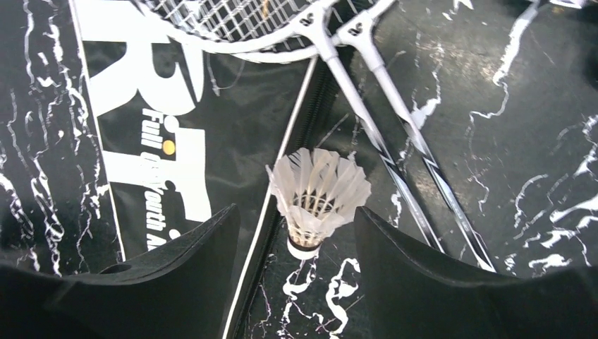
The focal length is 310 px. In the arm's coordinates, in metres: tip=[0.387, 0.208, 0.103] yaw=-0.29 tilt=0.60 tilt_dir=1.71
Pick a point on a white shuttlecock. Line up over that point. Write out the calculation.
White shuttlecock: pixel (320, 186)
Spot straight below the gripper: (325, 170)
Offset right in the image: about -0.001 m
Offset up in the image: about -0.011 m
Image right, in the arm's axes = (cos(yaw), sin(yaw)) = (cos(-0.29), sin(-0.29)) = (0.958, -0.286)
Image up, in the arm's axes = (-sin(yaw), cos(yaw)) = (0.286, 0.958)
Move = offset right * image right + offset up * image up = -0.001 * (0.958, -0.286) + (-0.011) * (0.286, 0.958) = (-0.004, -0.010) m
Goal = tip + move = (0.387, 0.208) + (-0.004, -0.010) = (0.383, 0.198) m
Length of the move = sqrt((-0.004)^2 + (-0.010)^2) = 0.011 m
Lined up already (within 0.02 m)? 0.011 < 0.02, so yes
